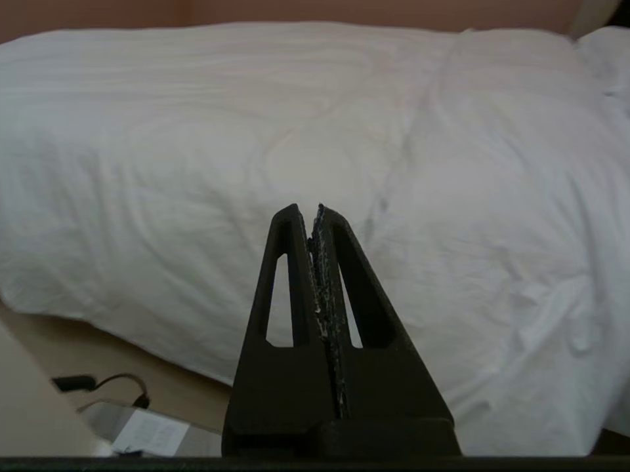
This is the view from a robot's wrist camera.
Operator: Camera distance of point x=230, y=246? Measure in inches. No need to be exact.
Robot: 28 in
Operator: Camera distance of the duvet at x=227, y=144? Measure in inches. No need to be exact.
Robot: 29 in
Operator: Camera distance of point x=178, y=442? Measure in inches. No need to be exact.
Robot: 25 in
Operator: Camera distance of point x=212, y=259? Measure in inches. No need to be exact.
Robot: 28 in
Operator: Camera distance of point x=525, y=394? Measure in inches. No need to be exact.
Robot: 20 in
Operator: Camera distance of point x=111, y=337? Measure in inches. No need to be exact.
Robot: 42 in
